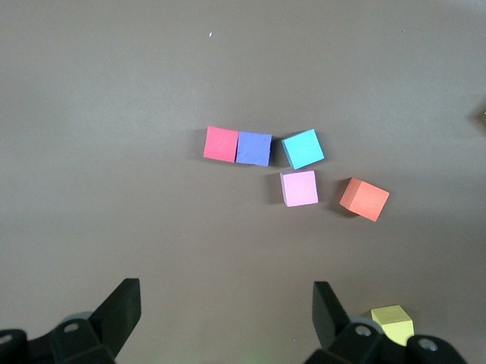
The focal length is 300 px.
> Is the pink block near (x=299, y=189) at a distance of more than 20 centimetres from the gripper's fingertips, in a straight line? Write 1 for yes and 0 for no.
1
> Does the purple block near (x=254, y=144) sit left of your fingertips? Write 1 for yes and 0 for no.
0
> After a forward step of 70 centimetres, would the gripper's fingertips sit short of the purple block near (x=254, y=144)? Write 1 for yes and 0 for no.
0
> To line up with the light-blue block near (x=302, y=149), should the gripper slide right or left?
right
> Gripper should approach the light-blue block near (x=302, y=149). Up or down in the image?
up
